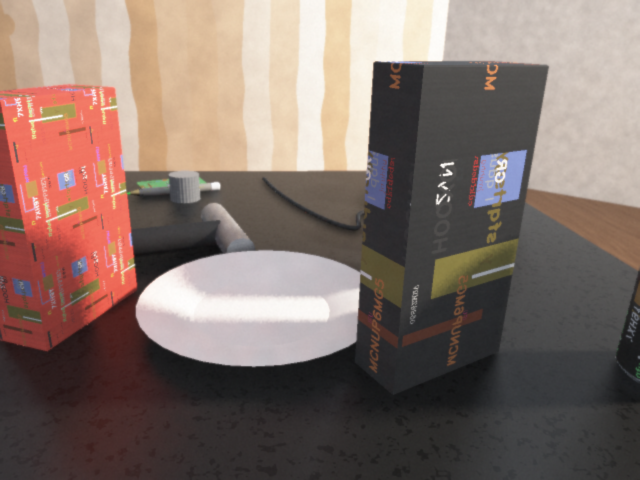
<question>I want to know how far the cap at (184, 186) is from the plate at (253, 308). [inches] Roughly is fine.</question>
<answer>11</answer>
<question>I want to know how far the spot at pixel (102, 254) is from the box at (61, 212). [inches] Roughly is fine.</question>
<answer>2</answer>
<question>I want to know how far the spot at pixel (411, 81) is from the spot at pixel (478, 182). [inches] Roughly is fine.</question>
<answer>3</answer>
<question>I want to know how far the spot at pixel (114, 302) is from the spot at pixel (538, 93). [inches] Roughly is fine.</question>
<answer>13</answer>
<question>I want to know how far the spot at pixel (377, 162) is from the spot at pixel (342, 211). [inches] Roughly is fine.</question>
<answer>14</answer>
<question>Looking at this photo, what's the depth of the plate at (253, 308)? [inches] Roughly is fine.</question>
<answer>15</answer>
